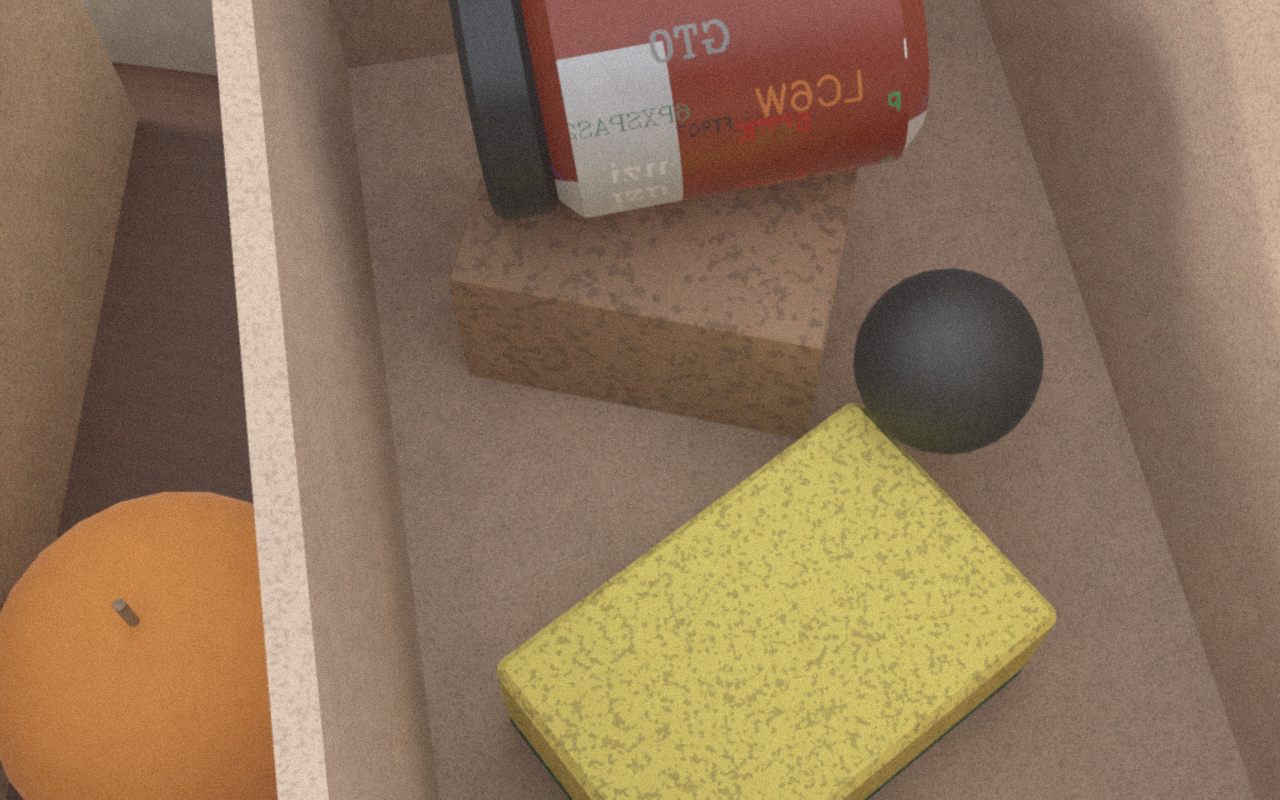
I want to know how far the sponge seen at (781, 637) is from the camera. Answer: About 356 millimetres
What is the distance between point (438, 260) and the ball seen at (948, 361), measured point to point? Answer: About 155 millimetres
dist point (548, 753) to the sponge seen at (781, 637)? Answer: About 57 millimetres
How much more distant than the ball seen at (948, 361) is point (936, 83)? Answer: About 116 millimetres
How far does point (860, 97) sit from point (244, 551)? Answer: About 161 millimetres
